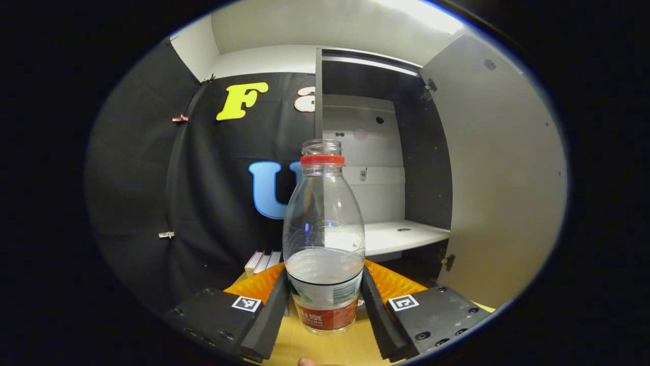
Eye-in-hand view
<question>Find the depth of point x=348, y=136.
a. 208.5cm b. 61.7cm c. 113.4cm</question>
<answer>b. 61.7cm</answer>
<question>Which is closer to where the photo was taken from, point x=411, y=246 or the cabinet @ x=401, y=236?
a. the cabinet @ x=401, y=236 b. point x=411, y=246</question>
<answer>b. point x=411, y=246</answer>
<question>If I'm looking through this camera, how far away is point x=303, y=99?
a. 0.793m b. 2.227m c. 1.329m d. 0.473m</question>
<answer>a. 0.793m</answer>
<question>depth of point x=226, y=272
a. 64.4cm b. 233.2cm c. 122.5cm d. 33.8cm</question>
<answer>a. 64.4cm</answer>
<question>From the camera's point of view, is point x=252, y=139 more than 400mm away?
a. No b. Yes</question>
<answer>b. Yes</answer>
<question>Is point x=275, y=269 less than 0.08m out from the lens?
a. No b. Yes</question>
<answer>a. No</answer>
